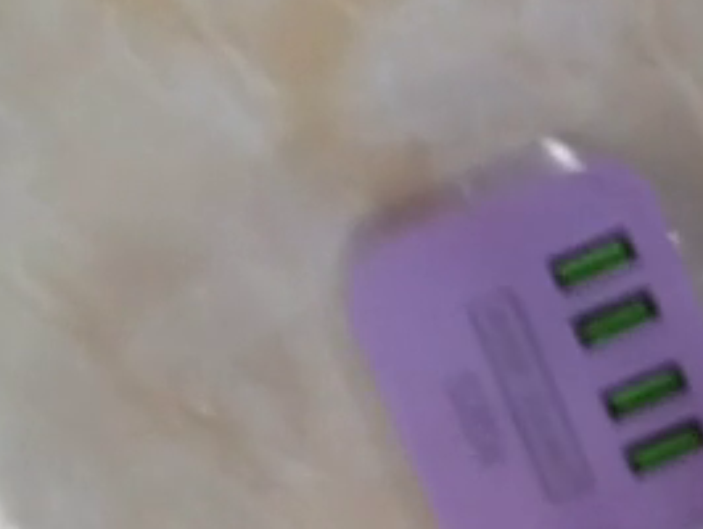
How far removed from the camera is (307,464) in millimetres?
228

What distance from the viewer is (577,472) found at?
0.648 ft

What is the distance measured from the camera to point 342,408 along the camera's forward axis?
226 mm

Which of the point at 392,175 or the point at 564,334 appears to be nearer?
the point at 564,334

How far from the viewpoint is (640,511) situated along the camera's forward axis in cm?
19.9

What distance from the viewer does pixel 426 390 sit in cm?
19.5

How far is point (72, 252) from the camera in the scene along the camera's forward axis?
222mm

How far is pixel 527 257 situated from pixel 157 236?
0.064 meters

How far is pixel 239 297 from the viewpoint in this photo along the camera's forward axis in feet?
0.733

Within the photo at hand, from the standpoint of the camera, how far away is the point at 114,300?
8.77 inches

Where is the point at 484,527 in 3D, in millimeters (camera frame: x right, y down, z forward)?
(20, 39, 198)

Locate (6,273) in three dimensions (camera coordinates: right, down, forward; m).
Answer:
(-0.057, 0.001, 0.222)

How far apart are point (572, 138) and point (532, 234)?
1.36 inches

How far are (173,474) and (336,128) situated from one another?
0.064 meters

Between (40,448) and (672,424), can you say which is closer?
(672,424)

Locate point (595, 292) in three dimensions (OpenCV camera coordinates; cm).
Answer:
(3.6, 0.4, 19.4)

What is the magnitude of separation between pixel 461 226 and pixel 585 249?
0.72 inches

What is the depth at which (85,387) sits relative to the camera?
22.5 cm

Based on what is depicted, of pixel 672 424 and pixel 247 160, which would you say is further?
pixel 247 160

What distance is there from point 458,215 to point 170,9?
61mm

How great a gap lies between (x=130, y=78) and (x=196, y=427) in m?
0.059
